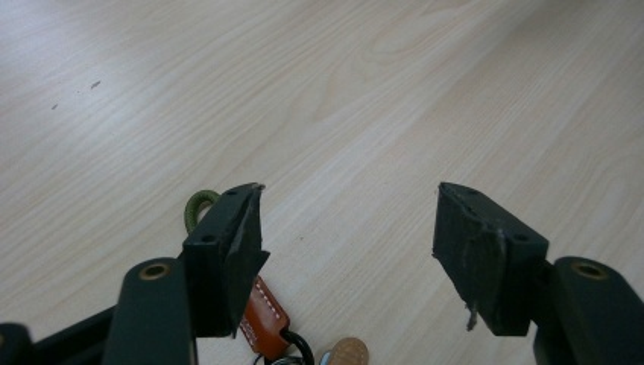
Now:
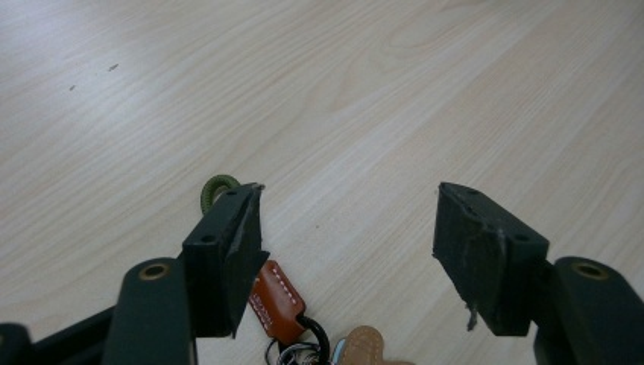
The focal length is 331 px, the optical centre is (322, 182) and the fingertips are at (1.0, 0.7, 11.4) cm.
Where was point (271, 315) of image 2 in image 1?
[255, 330]
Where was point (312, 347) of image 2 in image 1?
[297, 361]
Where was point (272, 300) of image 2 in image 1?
[256, 315]
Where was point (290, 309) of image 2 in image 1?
[274, 324]
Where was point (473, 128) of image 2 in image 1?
[455, 133]
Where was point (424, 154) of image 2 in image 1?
[407, 161]
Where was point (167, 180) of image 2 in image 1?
[151, 197]
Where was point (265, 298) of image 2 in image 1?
[249, 314]
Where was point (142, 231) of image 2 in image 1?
[127, 250]
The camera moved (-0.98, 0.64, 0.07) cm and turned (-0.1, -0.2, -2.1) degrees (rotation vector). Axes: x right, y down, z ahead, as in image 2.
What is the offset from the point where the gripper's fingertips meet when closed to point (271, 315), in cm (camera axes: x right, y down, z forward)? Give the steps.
Match in image 1: (255, 330)
Lens distortion: small
Without the rotation = (255, 330) rotated by (0.1, 0.2, 2.1) degrees = (251, 327)
Shift in x = 251 - 271 = -20 px
Pixels from centre = 251 - 322 = -71 px
Depth = (focal length × move right - pixels from centre × move ahead) / shift = (331 × (-0.98) - (-71) × 0.07) / (-20) = (-324.38 - (-4.97)) / (-20) = -319.41 / (-20) = 16.0 cm
Right of the camera = (x - centre x) × depth / focal length = (271 - 322) × 16.0 / 331 = -2.5 cm
Down from the camera = (y - centre y) × depth / focal length = (315 - 182) × 16.0 / 331 = 6.4 cm
From the fingertips = (right, down, depth) - fingertips = (-2.5, 6.4, 16.0) - (1.0, 0.7, 11.4) = (-3.5, 5.7, 4.6) cm
Between the fingers? no
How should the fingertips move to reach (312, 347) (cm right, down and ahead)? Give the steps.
Match in image 1: (297, 361)
Lens distortion: small
Without the rotation = (297, 361) rotated by (0.1, 0.2, 2.1) degrees = (292, 359)
Shift in x = 292 - 312 = -20 px
Pixels from centre = 292 - 322 = -30 px
Depth = (focal length × move right - pixels from centre × move ahead) / shift = (331 × (-0.98) - (-30) × 0.07) / (-20) = (-324.38 - (-2.1)) / (-20) = -322.28 / (-20) = 16.1 cm
Right of the camera = (x - centre x) × depth / focal length = (312 - 322) × 16.1 / 331 = -0.5 cm
Down from the camera = (y - centre y) × depth / focal length = (347 - 182) × 16.1 / 331 = 8.0 cm
From the fingertips = (right, down, depth) - fingertips = (-0.5, 8.0, 16.1) - (1.0, 0.7, 11.4) = (-1.5, 7.3, 4.7) cm
Between the fingers? no
